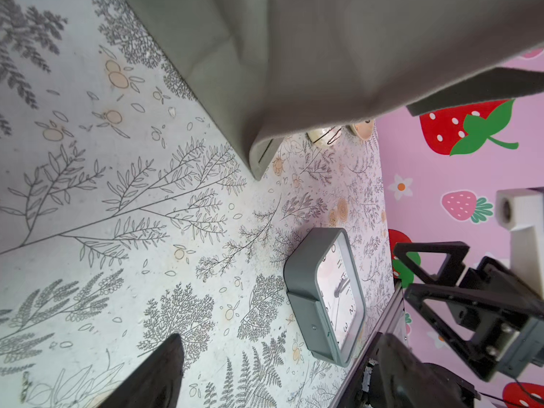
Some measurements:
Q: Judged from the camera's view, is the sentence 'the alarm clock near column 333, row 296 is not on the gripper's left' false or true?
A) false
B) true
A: B) true
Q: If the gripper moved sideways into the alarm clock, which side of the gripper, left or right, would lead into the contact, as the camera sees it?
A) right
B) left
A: A) right
